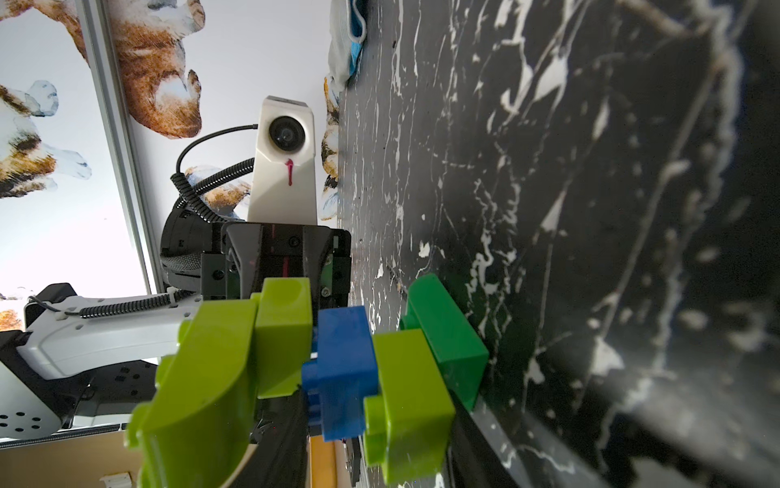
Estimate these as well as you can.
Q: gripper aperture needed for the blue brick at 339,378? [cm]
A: It's about 2.1 centimetres across.
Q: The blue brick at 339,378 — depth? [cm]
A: That's 7.8 centimetres.
